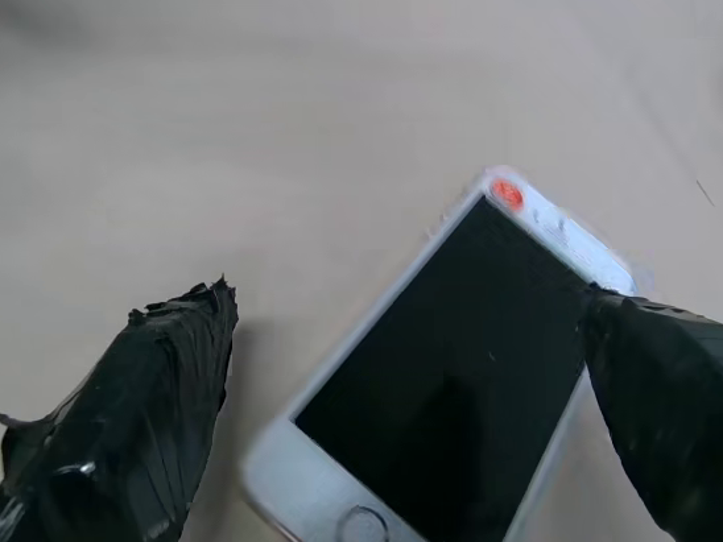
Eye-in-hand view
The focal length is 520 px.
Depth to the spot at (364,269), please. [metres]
approx. 0.128 m
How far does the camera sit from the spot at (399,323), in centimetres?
approx. 12.1 cm
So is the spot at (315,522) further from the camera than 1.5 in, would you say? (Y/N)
Y
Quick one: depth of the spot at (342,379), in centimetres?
approx. 11.0 cm
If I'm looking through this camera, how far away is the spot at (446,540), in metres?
approx. 0.099 m
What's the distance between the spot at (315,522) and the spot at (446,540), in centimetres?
approx. 2.6 cm
